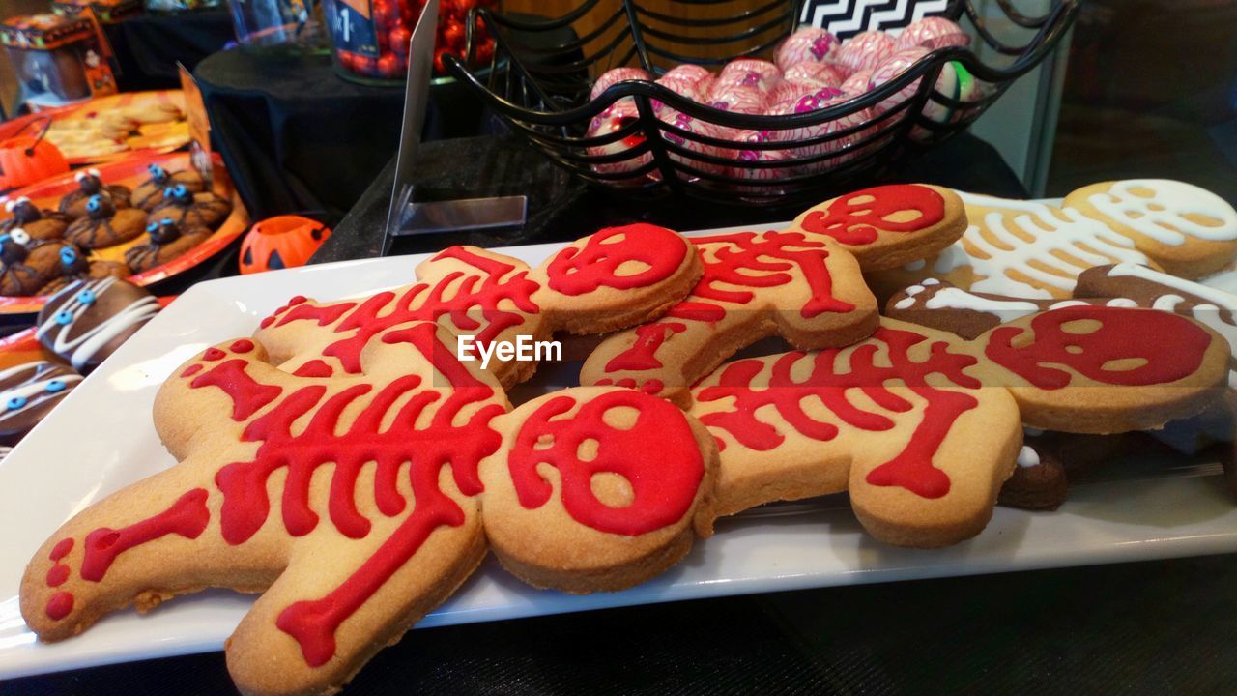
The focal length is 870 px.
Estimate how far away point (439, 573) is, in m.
0.181
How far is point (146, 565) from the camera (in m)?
0.189
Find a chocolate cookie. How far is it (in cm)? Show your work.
Position in the image: (93, 320)
Endpoints: (41, 340), (154, 296)
Span in the image = sqrt((154 - 41)^2 + (340 - 296)^2) = 121 px
Physical span: about 5.1 cm
Distance = focal length * physical span / span in the image = 870 * 5.1 / 121 = 36.7 cm
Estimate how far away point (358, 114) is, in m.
0.459
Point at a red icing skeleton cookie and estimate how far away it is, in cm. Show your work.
Position in the image: (945, 411)
Endpoints: (723, 456), (1223, 356)
Span in the image = sqrt((1223 - 723)^2 + (456 - 356)^2) = 510 px
Physical span: about 11.3 cm
Distance = focal length * physical span / span in the image = 870 * 11.3 / 510 = 19.3 cm
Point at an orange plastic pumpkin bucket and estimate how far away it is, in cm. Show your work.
Position in the image: (281, 243)
Endpoints: (240, 256), (328, 228)
Span in the image = sqrt((328 - 240)^2 + (256 - 228)^2) = 92 px
Physical span: about 4.7 cm
Distance = focal length * physical span / span in the image = 870 * 4.7 / 92 = 44.4 cm
